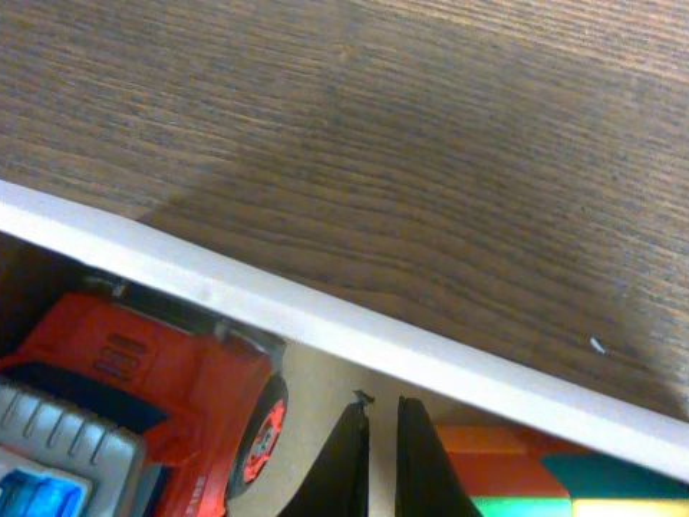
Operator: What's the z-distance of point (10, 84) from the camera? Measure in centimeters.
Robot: 16.6
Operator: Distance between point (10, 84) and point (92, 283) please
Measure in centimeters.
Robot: 10.0
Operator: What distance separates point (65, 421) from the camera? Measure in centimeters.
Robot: 8.3
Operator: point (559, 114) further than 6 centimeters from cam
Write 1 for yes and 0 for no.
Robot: 1
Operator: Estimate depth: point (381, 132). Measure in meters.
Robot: 0.149
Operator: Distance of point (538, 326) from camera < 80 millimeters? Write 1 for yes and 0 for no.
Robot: 0
